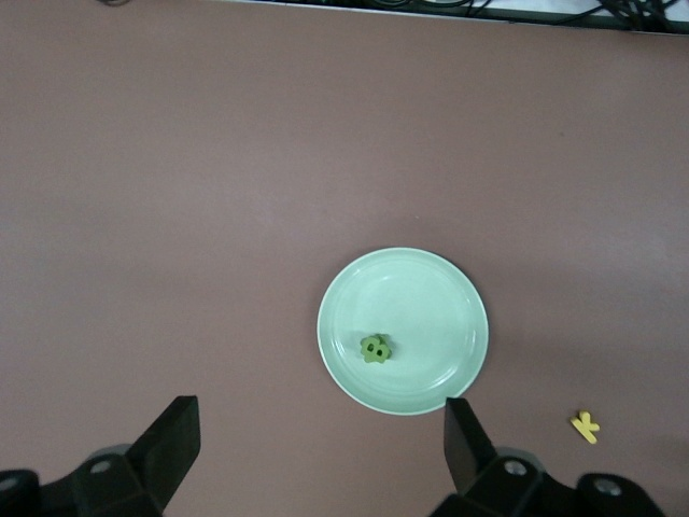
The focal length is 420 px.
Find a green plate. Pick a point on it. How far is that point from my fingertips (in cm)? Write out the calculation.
Where the fingertips would meet: pixel (321, 420), depth ≈ 16.4 cm
Green plate: pixel (405, 295), depth ≈ 50.8 cm
Ahead = object depth - fingertip depth = 50.8 - 16.4 = 34.4 cm
Right of the fingertips ≈ 8.0 cm
Down from the fingertips ≈ -2.3 cm
Distance = √(ahead² + right² + down²) = √(34.4² + 8.0² + (-2.3)²) = 35.4 cm
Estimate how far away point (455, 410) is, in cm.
13.7
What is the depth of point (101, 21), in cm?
55.3
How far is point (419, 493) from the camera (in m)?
0.525
